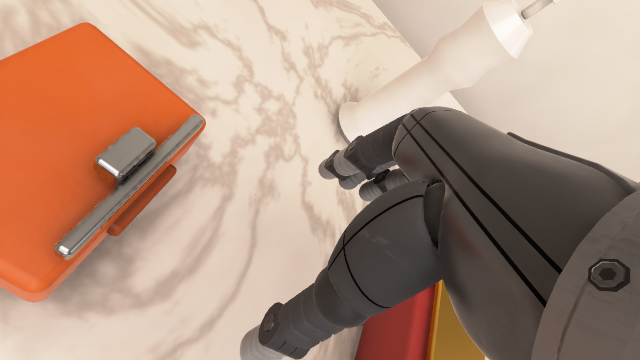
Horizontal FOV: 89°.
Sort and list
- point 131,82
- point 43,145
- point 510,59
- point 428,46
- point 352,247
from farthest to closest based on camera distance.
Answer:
point 428,46 > point 510,59 > point 131,82 > point 43,145 > point 352,247

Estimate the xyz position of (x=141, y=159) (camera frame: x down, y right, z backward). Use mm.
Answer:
(-10, -87, -161)

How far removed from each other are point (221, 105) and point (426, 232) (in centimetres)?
28.8

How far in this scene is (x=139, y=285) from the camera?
224 mm

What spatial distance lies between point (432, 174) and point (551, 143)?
1066 mm

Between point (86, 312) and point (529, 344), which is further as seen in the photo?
point (86, 312)

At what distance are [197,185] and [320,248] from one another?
134mm

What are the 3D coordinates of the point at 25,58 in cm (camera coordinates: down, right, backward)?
(-6.1, -14.8, -16.5)

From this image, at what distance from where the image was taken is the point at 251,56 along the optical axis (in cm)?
37.2

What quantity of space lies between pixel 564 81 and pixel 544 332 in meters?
0.998

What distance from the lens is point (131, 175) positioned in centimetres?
16.1

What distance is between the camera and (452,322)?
0.983 feet

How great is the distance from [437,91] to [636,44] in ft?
2.317

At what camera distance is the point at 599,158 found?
918 millimetres

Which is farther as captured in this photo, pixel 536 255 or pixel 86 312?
pixel 86 312

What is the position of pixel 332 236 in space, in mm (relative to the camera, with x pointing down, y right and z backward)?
(60, 13, -348)

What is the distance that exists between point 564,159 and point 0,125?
0.211 metres

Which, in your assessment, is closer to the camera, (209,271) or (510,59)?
(209,271)

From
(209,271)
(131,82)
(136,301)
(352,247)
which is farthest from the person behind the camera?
(209,271)

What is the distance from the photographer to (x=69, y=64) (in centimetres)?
17.7

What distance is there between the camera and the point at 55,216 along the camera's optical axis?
149 millimetres

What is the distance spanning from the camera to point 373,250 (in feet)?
0.259

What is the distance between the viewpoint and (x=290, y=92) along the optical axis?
1.280 ft
